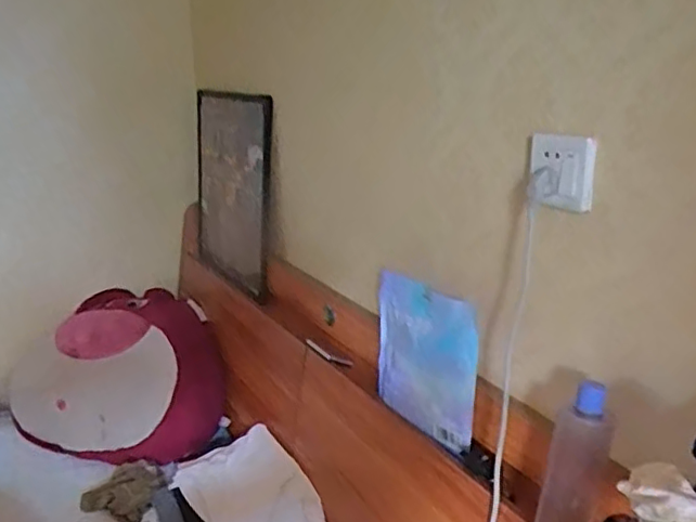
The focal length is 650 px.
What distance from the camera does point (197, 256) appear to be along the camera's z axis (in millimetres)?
2088

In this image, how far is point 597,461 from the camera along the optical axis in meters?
0.723

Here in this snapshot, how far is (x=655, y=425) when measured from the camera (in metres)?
0.719

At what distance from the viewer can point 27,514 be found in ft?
4.655

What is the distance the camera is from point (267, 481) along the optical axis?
1.349m

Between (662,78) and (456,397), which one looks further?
(456,397)

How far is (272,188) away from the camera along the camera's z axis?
5.660 ft

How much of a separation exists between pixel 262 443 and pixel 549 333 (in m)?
0.792

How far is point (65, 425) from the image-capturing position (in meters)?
1.666

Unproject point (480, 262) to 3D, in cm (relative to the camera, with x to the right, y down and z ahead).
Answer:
(19.2, 0.2, 93.9)

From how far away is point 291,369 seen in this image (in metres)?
1.468

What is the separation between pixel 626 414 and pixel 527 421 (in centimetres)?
14.4

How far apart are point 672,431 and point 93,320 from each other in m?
1.420

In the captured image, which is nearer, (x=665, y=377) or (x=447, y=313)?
(x=665, y=377)

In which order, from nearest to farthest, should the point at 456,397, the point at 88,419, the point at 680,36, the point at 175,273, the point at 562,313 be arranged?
the point at 680,36
the point at 562,313
the point at 456,397
the point at 88,419
the point at 175,273

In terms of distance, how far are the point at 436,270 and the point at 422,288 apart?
3.8cm

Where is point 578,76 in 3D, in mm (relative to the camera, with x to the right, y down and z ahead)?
(258, -207, 727)

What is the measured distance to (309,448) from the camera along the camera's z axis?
132.9cm

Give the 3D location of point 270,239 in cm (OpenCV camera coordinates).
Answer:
(-22.5, -6.1, 188.4)

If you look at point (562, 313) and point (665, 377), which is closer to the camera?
point (665, 377)

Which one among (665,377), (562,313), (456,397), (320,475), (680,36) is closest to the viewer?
(680,36)

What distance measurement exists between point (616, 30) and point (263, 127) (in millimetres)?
1091

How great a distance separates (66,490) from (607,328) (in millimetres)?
1302
